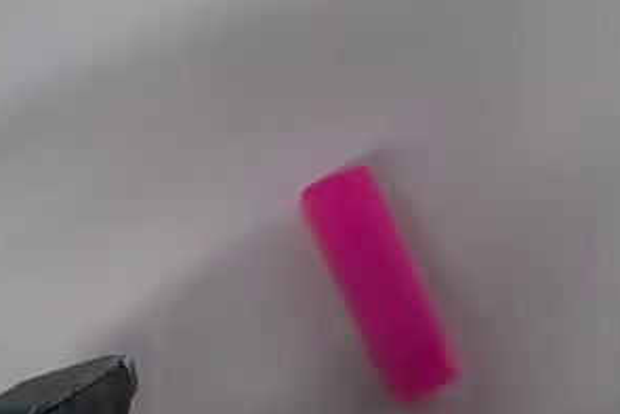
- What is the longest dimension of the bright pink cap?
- Approx. 1.2 in.
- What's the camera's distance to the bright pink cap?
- Approx. 4.3 in.
